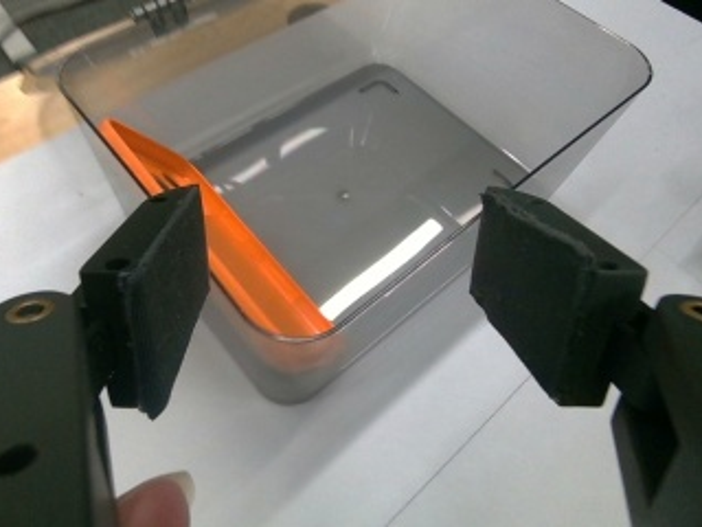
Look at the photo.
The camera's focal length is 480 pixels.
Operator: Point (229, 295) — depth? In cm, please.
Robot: 14.9
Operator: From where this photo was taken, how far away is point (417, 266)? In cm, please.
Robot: 16.3
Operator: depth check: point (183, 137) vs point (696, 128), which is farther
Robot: point (696, 128)
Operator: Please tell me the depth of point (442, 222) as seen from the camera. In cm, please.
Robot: 29.3
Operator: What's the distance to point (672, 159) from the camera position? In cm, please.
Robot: 34.7
